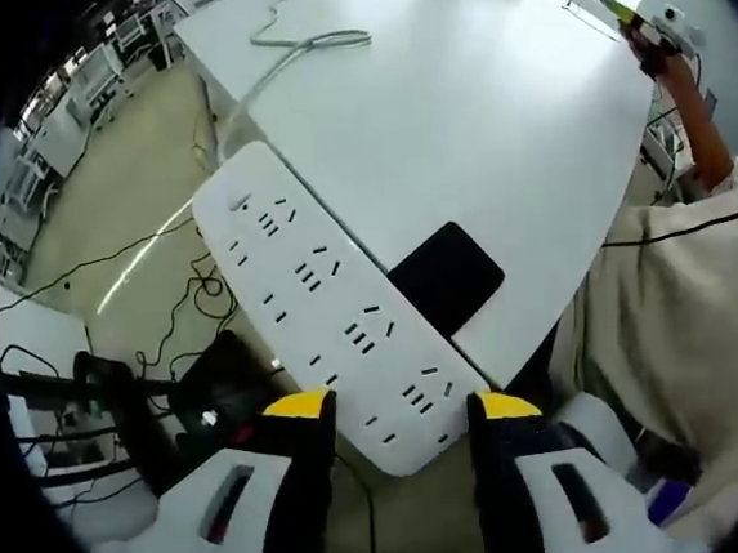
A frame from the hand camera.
Quick one: depth of the point at column 581, row 169, in cm? Leave out the unit. 17.6
what is distance between the point at column 466, row 413 and the point at column 244, row 349
Report lengths in cm. Leave out the unit. 88.5
So how far away from us is the point at column 244, row 349 in this picture, in cm? Leave out the unit. 83.8
quick q: the point at column 466, row 413 farther from cam than the point at column 281, row 84? Return a boolean. false
Compare the depth of the point at column 358, row 45 and the point at column 189, row 184; which is closer to the camera? point at column 358, row 45
dist the point at column 281, row 84 to the point at column 189, row 184, in cm? Leave out the unit. 121.5
How far does the point at column 581, row 169 sit from the point at column 358, row 45, in cm? Leave out the unit. 27.9
